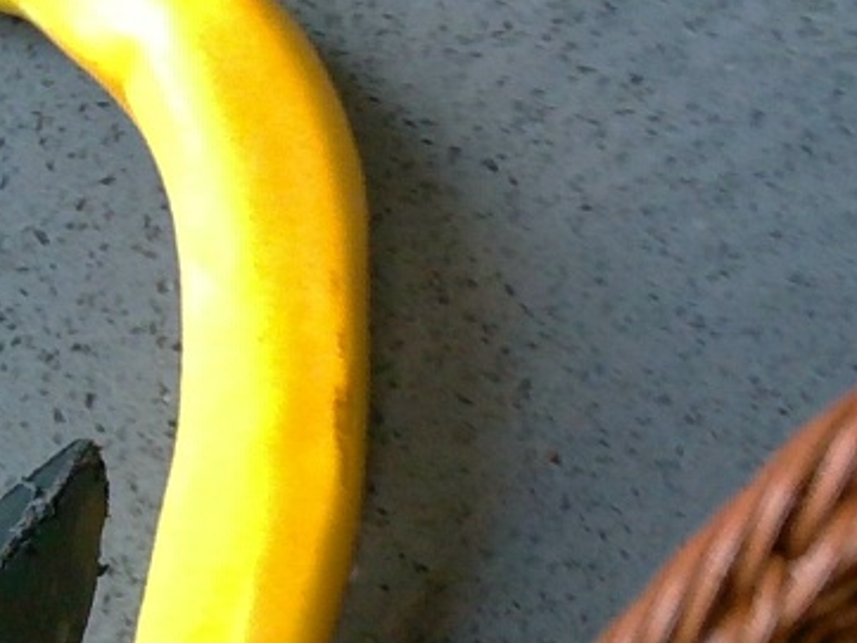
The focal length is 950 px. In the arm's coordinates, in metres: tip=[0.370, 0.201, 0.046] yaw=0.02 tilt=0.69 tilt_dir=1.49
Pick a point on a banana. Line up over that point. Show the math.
Banana: pixel (226, 93)
Where the gripper would land: (415, 442)
Offset right in the picture ≈ -0.038 m
Offset up in the picture ≈ 0.061 m
Picture right, in the arm's axes = (cos(yaw), sin(yaw)) = (cos(0.02), sin(0.02)) = (1.000, 0.020)
Picture up, in the arm's axes = (-sin(yaw), cos(yaw)) = (-0.020, 1.000)
Move = offset right × picture right + offset up × picture up = -0.038 × (1.000, 0.020) + 0.061 × (-0.020, 1.000) = (-0.039, 0.060) m
Goal = tip + move = (0.370, 0.201) + (-0.039, 0.060) = (0.331, 0.261) m
Length of the move = √((-0.039)² + 0.060²) = 0.072 m
Lined up to begin with (within 0.02 m)? 0.072 ≥ 0.02, so no
